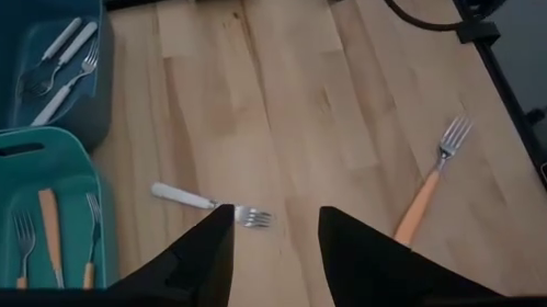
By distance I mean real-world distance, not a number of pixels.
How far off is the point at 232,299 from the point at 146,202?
17.2 centimetres

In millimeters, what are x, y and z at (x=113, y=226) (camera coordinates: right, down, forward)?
(-203, 92, 434)

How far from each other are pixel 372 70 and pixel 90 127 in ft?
1.344

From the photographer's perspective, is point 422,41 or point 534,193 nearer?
point 534,193

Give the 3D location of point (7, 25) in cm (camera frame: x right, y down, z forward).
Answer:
(-40.8, -19.6, 51.9)

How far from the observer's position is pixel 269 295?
430mm

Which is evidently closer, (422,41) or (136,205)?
(136,205)

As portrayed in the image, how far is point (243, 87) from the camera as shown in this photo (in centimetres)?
53.4

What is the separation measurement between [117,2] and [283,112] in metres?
0.339

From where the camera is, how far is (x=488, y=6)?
65.8 centimetres

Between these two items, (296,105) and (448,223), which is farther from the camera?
(296,105)

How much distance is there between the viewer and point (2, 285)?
41.6 cm

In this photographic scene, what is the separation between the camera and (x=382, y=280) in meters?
0.068

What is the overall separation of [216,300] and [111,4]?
633 mm

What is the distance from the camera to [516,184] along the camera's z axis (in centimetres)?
48.6

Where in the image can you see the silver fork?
[211, 201]

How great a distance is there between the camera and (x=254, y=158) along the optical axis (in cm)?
49.4

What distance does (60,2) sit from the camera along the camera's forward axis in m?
0.542
